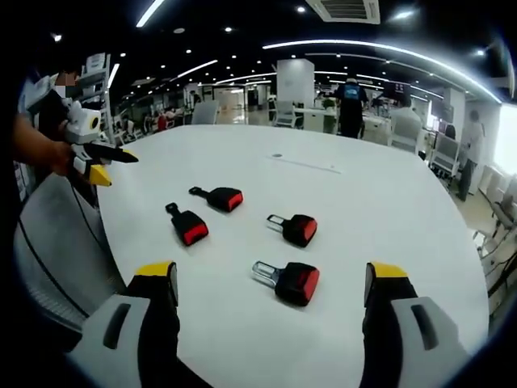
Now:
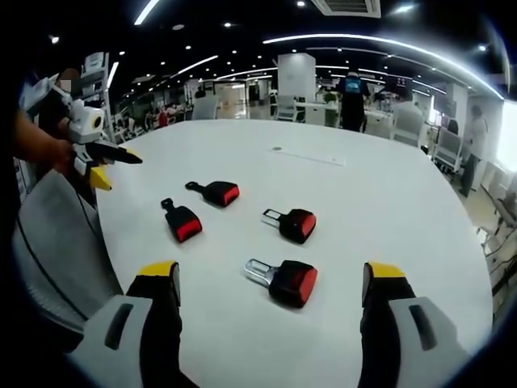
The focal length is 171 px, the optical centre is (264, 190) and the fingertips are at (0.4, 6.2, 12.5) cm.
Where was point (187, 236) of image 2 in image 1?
[193, 240]
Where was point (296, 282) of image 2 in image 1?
[300, 283]
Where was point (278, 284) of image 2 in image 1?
[284, 285]
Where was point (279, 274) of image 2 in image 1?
[285, 275]
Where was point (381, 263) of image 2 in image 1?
[383, 263]
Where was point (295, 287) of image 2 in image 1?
[299, 287]
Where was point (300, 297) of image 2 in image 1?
[304, 295]
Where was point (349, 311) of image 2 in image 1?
[350, 311]
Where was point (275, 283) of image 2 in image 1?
[280, 283]
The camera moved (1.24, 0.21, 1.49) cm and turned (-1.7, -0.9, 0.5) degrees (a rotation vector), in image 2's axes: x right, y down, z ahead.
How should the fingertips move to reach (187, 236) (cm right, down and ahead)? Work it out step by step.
Match in image 1: (193, 240)
Lens distortion: too large to triangulate
Depth by eye ≈ 26.5 cm
Right of the camera ≈ -13.3 cm
Down from the camera ≈ 7.9 cm
Offset = (right, down, depth) − fingertips = (-13.3, 7.9, 26.5) − (0.4, 6.2, 12.5) = (-13.7, 1.7, 14.0) cm
If I closed now, would that point be between the fingertips? no
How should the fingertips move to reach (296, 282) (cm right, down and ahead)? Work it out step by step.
Match in image 1: (300, 283)
Lens distortion: too large to triangulate
Depth by eye ≈ 17.1 cm
Right of the camera ≈ 3.6 cm
Down from the camera ≈ 10.4 cm
Offset = (right, down, depth) − fingertips = (3.6, 10.4, 17.1) − (0.4, 6.2, 12.5) = (3.2, 4.2, 4.6) cm
If I closed now, would that point be between the fingertips? no
